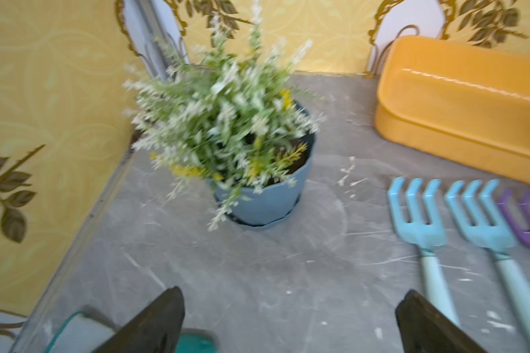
For alignment with the hand rake at (490, 235), what lateral step should the arm take? In inches, please. Roughly is fine. Say it as you would aloud. right eleven inches
How far forward is the plant pot at (270, 206), measured from the fingertips along where the gripper points? In inches, please. Roughly is fine. Say it as you would aloud. six inches
If the gripper were to line up with the plant pot at (270, 206), would it shift left or right? left
Need depth of the hand rake at (490, 235) from the camera. In inches, please. Roughly is fine. Say it as you would aloud. twelve inches
